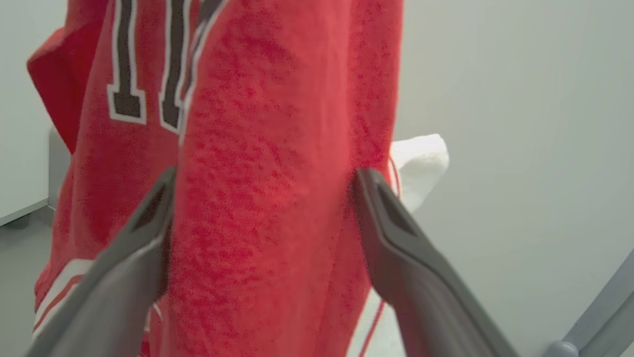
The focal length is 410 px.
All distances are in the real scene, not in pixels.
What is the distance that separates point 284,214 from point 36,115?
73.8cm

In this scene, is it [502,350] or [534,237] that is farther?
[534,237]

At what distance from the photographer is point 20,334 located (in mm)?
586

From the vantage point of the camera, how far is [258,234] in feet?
0.293

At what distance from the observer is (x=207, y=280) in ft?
0.286

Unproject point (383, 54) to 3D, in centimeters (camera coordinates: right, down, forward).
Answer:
(1.8, -3.5, 11.6)

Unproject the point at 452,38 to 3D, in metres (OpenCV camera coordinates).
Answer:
(0.186, -0.194, 0.581)

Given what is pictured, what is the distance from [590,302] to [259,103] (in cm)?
71.9

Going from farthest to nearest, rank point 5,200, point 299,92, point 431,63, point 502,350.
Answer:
1. point 5,200
2. point 431,63
3. point 299,92
4. point 502,350

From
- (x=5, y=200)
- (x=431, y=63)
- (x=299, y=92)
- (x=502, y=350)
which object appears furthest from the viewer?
(x=5, y=200)

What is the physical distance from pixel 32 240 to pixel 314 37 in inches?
34.62

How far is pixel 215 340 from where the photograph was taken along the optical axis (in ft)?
0.295

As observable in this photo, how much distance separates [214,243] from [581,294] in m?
0.707

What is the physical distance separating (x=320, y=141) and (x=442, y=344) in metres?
0.047

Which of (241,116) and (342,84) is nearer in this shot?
(241,116)

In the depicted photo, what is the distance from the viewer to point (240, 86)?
84 mm

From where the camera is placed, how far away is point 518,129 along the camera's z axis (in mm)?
600

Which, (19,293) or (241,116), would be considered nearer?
(241,116)

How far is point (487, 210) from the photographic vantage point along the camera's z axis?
648 millimetres

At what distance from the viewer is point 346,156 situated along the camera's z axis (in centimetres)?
11.4

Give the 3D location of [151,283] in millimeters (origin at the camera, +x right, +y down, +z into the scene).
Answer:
(-34, 21, 81)

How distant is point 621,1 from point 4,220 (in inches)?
39.39

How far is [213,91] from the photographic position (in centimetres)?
8.4
